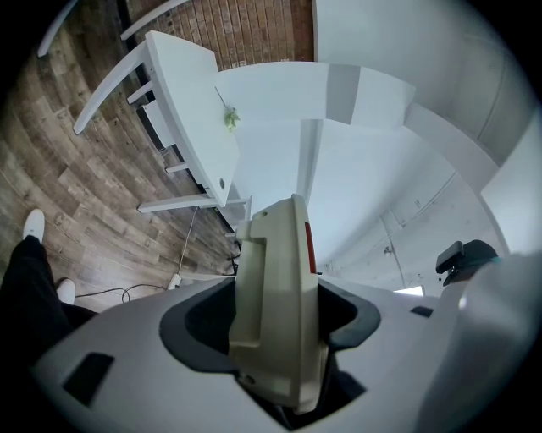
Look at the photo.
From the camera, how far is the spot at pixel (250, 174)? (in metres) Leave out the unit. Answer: 1.30
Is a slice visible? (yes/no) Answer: No
